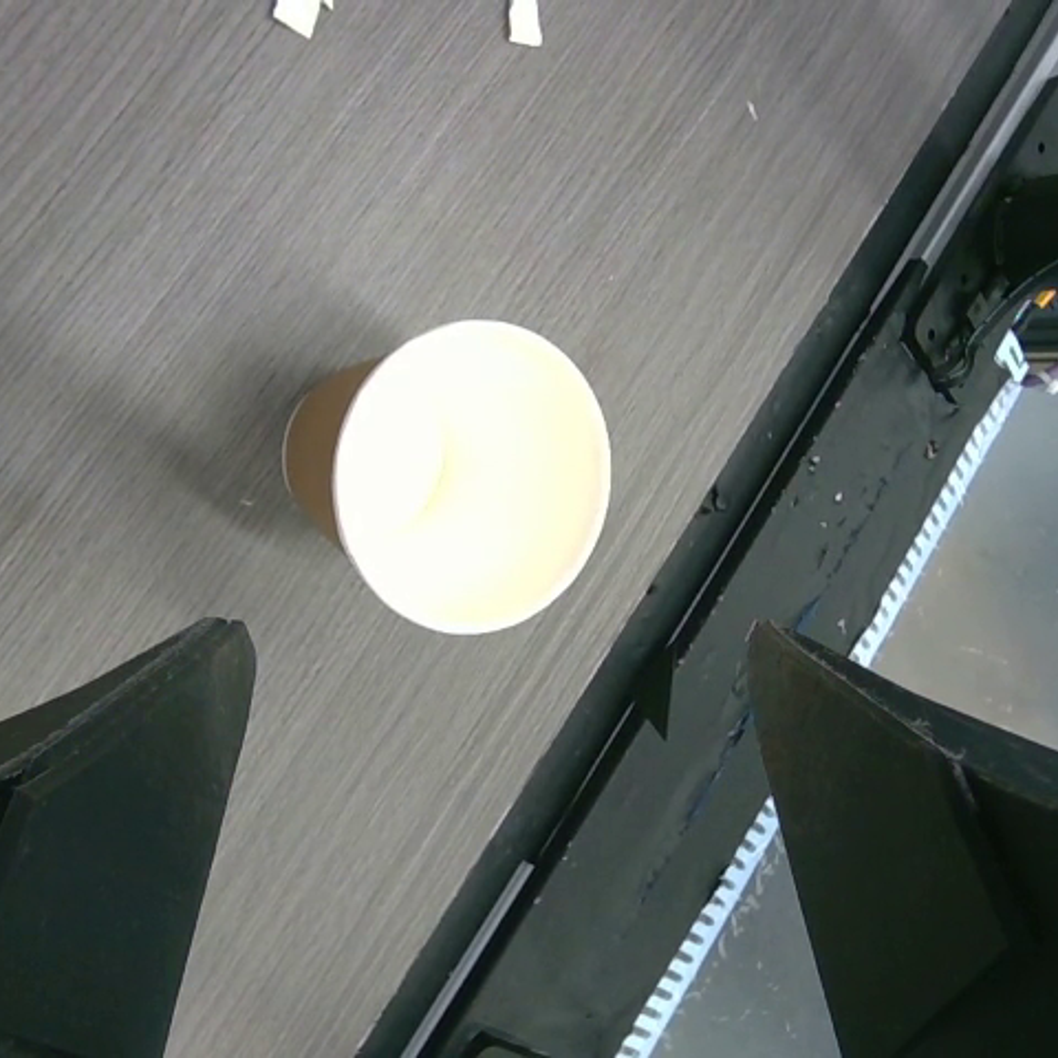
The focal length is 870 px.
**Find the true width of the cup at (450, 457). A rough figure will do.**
85mm

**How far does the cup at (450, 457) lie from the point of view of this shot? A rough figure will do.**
334mm

